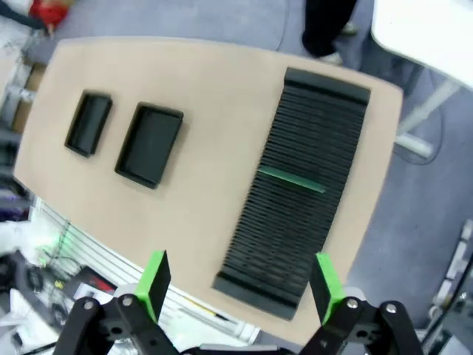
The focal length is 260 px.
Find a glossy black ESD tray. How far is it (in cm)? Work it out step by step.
Pixel: (155, 126)
Opposite edges: (134, 181), (162, 107)
Apparent span = √((162 - 134)² + (181 - 107)²) = 79 px
Real span ≈ 18.9 cm
Distance = focal length × real span / apparent span = 260 × 18.9 / 79 = 62.2 cm
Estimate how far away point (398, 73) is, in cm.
124.8
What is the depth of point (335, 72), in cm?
51.4
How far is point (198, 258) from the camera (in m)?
0.575
